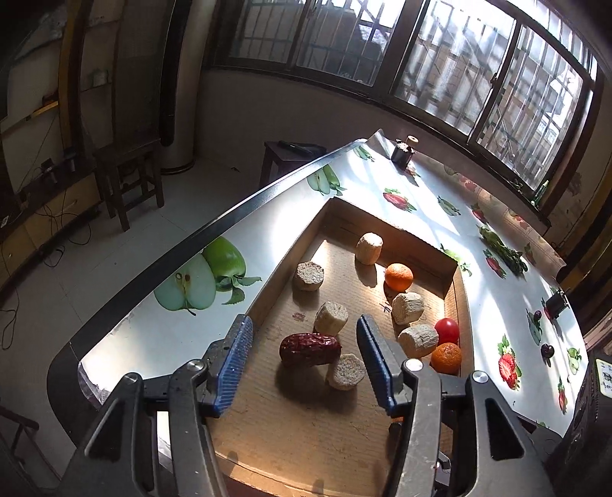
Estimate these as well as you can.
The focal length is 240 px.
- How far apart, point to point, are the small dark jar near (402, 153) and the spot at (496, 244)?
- Just about 350mm.
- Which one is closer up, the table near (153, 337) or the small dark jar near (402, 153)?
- The table is closer to the camera.
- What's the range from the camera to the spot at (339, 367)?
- Depth: 156mm.
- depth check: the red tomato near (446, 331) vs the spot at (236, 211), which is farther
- The spot at (236, 211) lies farther out.
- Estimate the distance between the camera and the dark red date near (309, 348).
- Looks like 154mm.
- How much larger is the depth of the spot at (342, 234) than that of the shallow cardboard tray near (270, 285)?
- Roughly 112mm farther from the camera.
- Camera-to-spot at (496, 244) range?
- Its depth is about 431mm.
